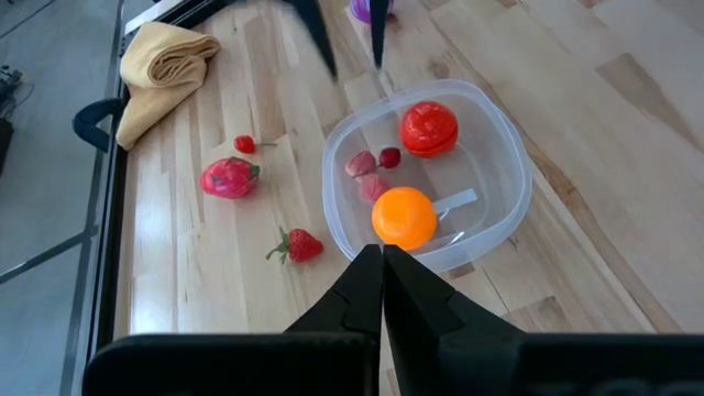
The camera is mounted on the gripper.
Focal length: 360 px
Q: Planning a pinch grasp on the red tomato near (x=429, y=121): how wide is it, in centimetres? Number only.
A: 4.9
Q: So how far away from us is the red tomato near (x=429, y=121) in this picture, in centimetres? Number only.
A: 30.9
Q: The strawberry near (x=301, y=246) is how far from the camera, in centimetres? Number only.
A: 34.2
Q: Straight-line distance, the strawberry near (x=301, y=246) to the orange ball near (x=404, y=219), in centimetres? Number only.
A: 11.1
